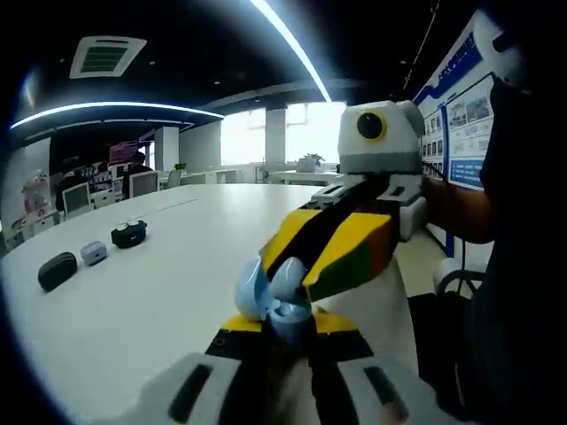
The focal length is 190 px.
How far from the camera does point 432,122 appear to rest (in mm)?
1908

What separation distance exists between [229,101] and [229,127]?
48.27 inches

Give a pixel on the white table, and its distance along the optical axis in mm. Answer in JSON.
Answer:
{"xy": [159, 300], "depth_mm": 129}

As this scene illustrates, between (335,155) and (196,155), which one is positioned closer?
(335,155)

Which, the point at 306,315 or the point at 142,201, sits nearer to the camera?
the point at 306,315

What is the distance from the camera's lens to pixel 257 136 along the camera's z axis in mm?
5016

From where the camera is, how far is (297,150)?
186.75 inches

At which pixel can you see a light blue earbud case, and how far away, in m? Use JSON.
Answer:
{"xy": [255, 289], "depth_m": 0.081}

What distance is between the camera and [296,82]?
3.295 meters

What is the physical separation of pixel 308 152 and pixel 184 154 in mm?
4577

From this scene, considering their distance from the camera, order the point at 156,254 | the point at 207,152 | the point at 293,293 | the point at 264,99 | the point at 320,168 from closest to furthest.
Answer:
the point at 293,293, the point at 156,254, the point at 320,168, the point at 264,99, the point at 207,152

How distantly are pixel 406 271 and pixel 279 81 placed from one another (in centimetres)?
421.3

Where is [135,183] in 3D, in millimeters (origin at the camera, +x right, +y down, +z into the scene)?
(-1756, -467, 1573)

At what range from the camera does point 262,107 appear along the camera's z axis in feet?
15.367

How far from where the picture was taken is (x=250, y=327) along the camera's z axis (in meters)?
0.082

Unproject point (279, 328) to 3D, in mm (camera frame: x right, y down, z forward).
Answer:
(-4, 52, 83)

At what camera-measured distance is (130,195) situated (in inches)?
61.46

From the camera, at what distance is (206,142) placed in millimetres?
5480

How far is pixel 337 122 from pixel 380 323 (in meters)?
5.071

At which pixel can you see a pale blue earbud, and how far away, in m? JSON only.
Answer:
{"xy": [285, 280], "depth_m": 0.068}
